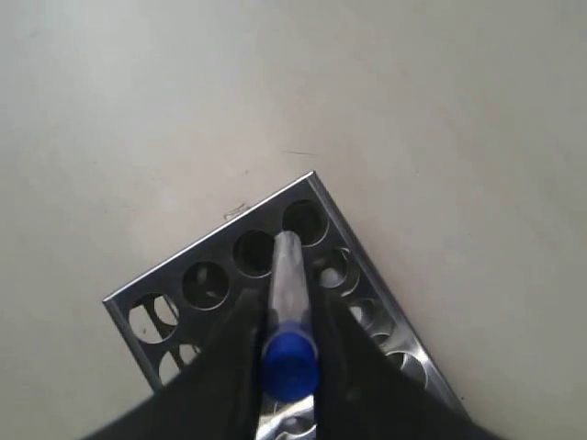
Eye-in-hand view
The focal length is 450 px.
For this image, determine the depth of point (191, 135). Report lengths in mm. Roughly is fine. Close to 294 mm.
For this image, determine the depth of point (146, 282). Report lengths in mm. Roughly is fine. Close to 201 mm.
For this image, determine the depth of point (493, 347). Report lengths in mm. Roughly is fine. Close to 284 mm.
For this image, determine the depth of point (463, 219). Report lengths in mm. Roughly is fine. Close to 290 mm.
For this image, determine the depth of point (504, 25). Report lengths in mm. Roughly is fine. Close to 299 mm.
